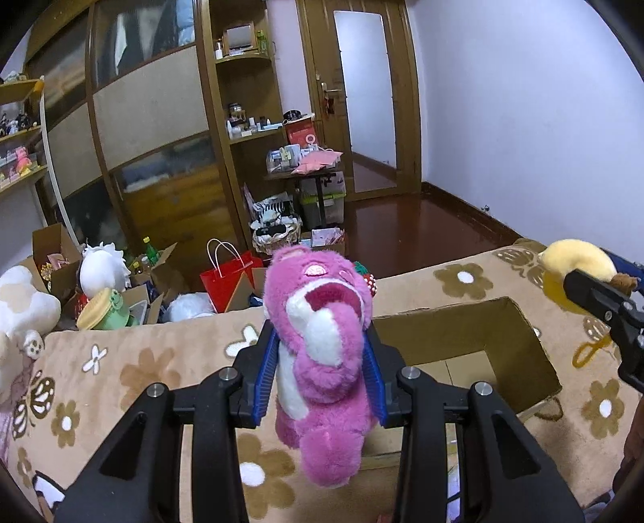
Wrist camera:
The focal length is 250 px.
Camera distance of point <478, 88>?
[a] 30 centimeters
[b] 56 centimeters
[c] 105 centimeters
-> c
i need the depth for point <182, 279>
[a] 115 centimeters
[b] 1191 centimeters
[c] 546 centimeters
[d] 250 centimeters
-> a
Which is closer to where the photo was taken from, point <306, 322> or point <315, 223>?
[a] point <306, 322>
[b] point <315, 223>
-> a
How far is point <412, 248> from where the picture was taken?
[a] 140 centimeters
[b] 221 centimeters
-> a
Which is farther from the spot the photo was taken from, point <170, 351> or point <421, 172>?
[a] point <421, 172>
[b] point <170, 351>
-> a
